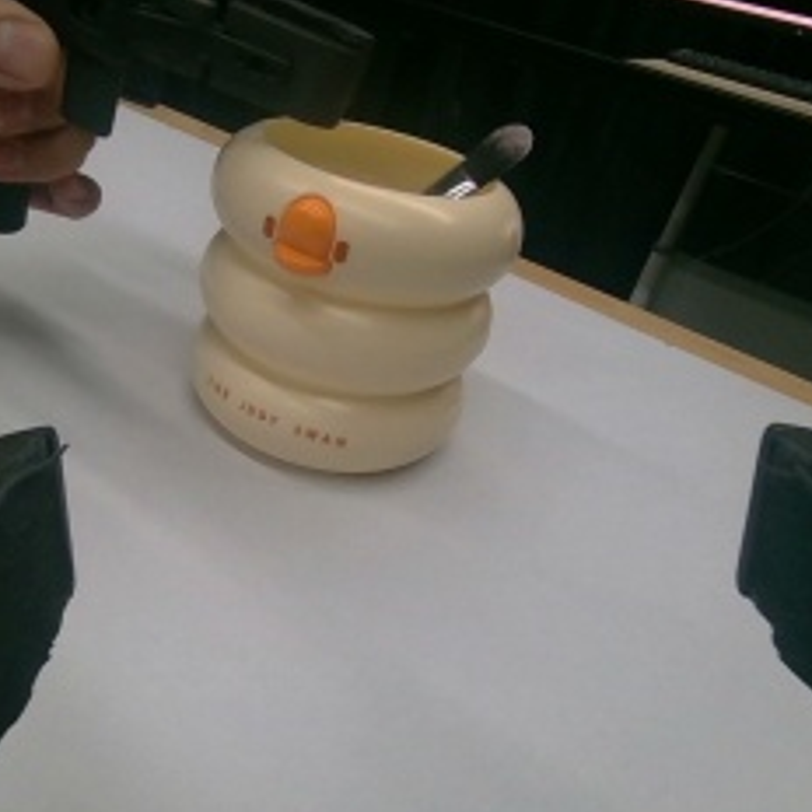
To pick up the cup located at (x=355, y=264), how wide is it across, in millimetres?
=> 95 millimeters
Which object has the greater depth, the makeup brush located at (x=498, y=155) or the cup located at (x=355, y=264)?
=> The makeup brush
